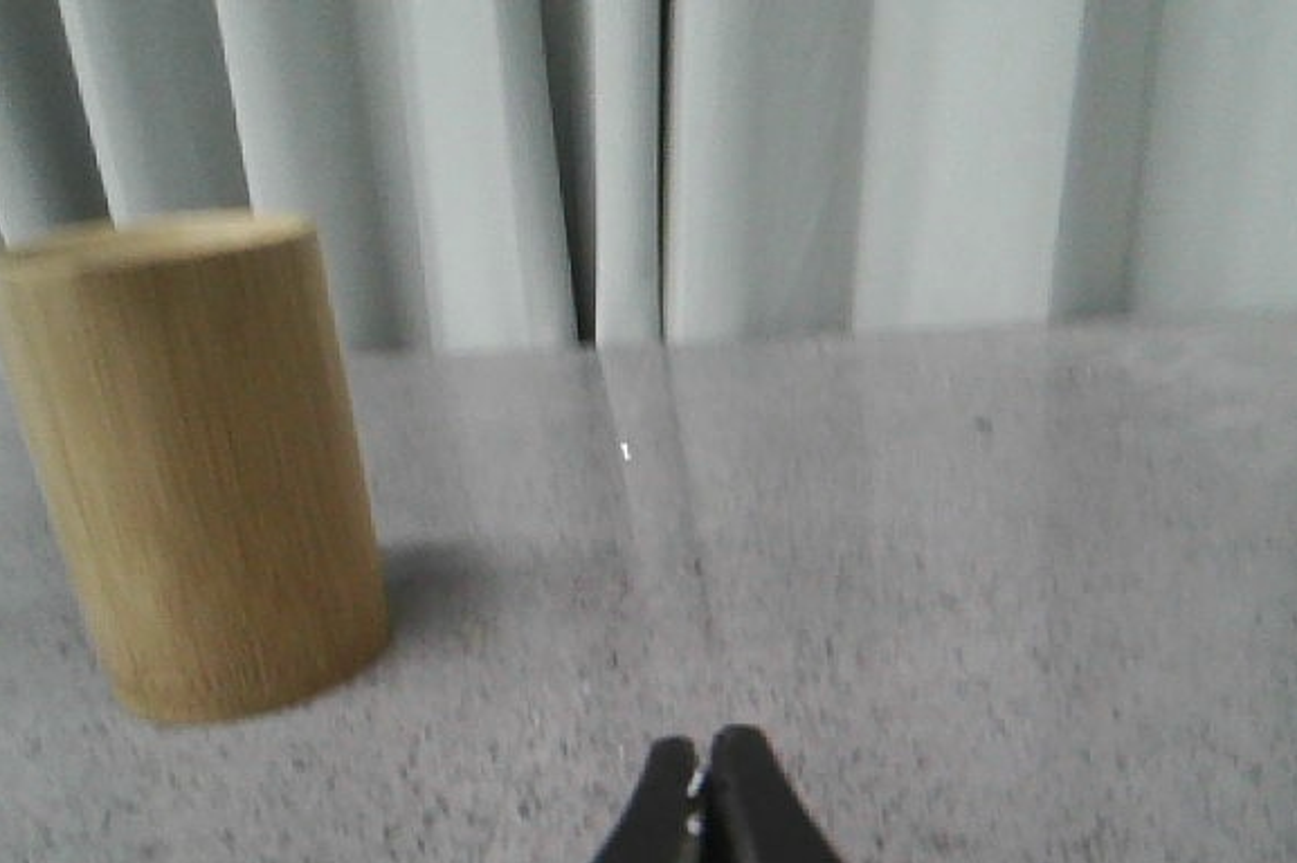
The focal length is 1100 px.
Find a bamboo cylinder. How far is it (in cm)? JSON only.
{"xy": [194, 459], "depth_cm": 27.4}
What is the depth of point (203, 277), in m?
0.264
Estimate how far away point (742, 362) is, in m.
0.615
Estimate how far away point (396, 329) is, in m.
0.718
